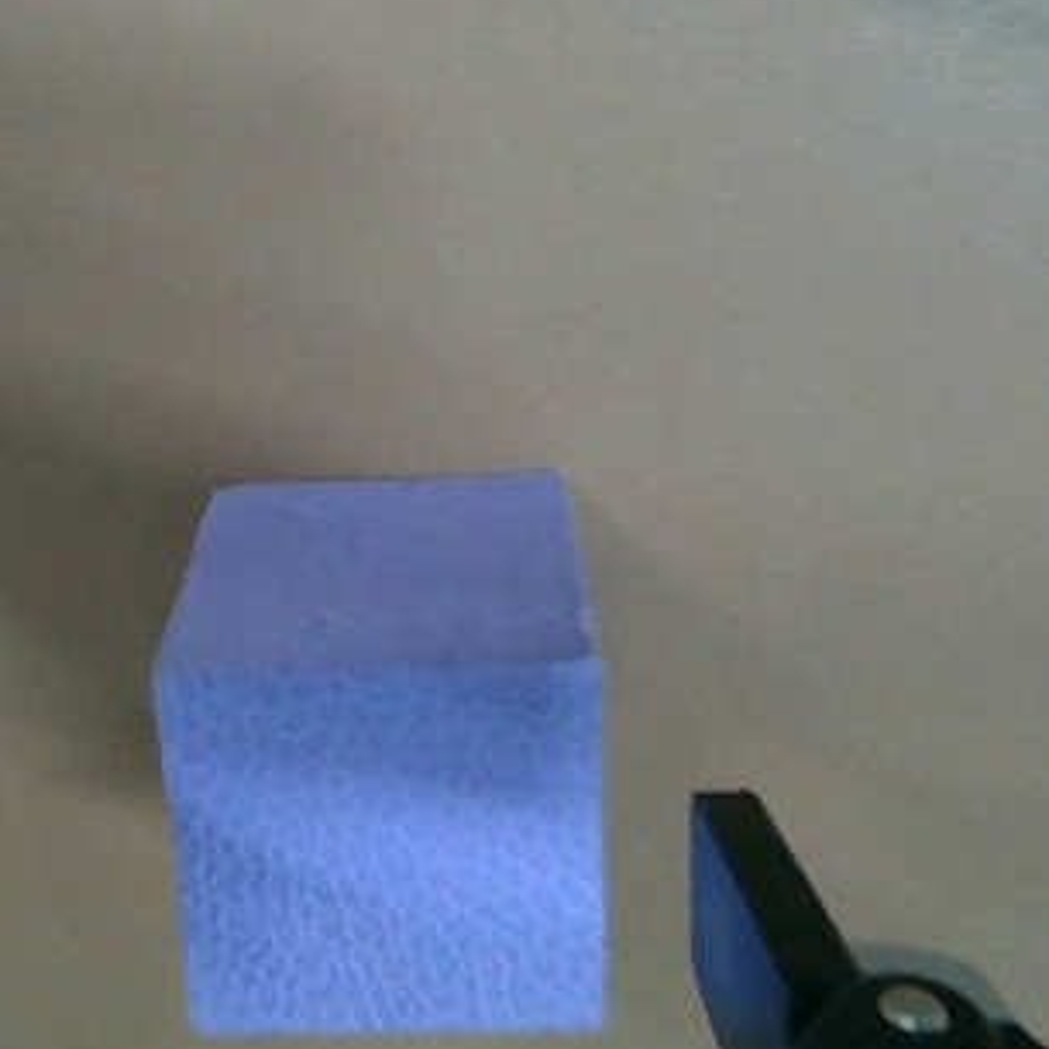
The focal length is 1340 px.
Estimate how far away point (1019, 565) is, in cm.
22.8
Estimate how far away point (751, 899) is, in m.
0.124
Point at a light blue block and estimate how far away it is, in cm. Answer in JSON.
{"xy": [376, 675], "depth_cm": 16.6}
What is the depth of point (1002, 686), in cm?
23.5
